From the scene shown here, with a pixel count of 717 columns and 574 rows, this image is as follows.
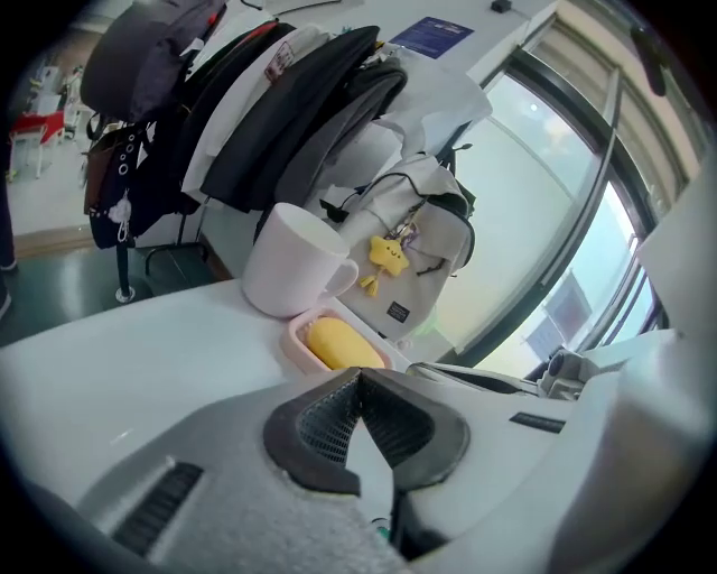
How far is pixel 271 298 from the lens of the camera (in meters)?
0.147

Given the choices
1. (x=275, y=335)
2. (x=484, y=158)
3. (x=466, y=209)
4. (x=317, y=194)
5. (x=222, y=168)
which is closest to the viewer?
(x=275, y=335)

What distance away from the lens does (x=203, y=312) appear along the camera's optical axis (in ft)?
0.370

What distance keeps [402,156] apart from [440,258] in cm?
34.1

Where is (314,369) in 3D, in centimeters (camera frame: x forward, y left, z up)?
(13.8, 3.9, -7.5)

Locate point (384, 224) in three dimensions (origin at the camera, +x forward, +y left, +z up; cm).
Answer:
(32.2, -5.3, 11.8)

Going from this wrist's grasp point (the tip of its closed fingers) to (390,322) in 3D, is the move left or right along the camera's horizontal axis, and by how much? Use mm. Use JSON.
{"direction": "right", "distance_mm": 58}

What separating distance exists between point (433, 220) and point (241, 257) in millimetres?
1040

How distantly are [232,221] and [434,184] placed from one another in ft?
3.645

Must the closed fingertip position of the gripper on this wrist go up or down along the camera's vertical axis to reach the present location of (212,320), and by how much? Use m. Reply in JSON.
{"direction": "up", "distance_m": 0.023}

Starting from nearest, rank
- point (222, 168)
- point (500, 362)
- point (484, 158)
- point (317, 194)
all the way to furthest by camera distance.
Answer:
point (222, 168) → point (317, 194) → point (484, 158) → point (500, 362)

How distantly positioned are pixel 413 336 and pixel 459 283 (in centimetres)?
66.4

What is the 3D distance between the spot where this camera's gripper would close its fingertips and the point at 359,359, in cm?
4.9

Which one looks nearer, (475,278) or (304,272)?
(304,272)

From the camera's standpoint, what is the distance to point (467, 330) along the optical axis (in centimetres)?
88.0

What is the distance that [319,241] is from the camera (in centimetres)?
14.0

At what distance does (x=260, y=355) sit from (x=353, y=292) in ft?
0.684

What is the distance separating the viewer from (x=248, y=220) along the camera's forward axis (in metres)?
0.844

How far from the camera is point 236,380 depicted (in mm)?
100

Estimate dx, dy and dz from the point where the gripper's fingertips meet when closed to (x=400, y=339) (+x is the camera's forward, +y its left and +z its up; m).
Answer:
(0.227, -0.080, -0.060)

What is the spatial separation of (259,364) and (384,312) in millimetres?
254

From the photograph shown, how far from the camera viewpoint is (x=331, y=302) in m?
0.220

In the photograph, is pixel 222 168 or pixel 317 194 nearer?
pixel 222 168

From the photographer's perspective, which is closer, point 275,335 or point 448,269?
point 275,335

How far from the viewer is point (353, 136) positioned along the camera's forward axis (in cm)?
38.0

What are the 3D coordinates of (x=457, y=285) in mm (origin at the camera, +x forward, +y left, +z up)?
(855, -549, -4)

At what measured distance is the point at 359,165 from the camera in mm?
597
